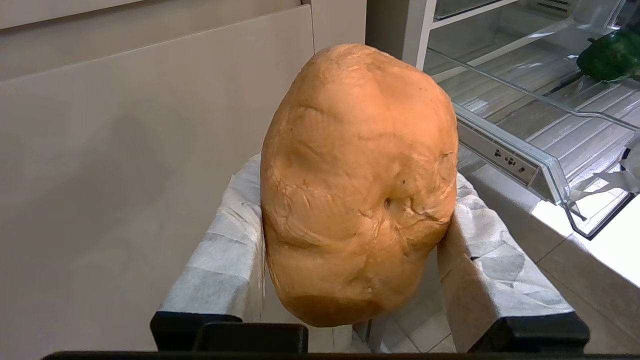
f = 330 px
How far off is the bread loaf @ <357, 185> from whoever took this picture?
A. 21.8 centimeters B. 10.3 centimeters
B. 10.3 centimeters
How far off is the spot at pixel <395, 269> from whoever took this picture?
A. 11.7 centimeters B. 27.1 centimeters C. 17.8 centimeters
A. 11.7 centimeters
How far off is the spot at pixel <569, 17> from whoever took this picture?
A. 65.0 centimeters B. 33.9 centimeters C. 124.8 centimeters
A. 65.0 centimeters
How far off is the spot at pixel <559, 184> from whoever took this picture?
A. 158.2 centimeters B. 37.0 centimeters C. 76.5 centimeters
B. 37.0 centimeters
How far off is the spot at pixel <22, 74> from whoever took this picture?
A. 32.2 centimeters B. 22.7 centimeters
B. 22.7 centimeters
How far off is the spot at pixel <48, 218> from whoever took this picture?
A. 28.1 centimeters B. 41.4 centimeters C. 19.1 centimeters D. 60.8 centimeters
A. 28.1 centimeters
